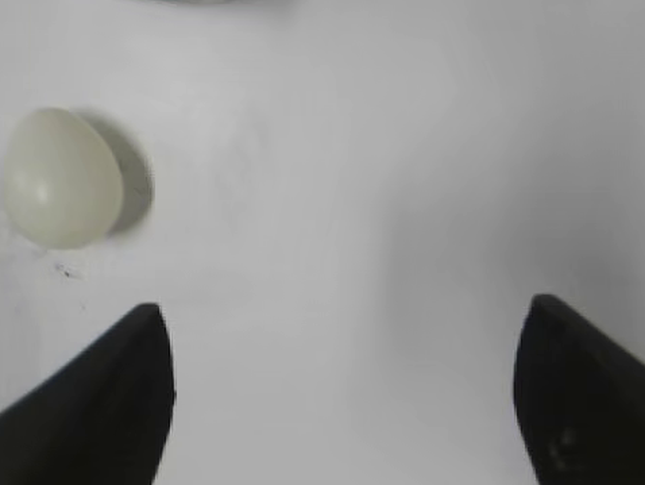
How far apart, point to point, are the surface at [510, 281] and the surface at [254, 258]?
Approximately 0.118 m.
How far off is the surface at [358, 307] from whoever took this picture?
Approximately 0.307 m.
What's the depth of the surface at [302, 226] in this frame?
Approximately 0.300 m.
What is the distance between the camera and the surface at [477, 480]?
Approximately 0.322 m.
